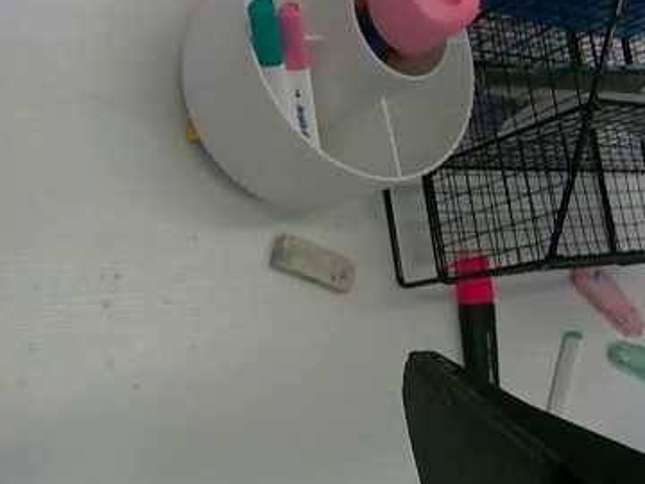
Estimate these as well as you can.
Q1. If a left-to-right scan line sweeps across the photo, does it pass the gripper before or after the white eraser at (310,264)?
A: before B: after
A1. A

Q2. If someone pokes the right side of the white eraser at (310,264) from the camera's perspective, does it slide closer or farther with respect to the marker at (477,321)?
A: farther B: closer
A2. A

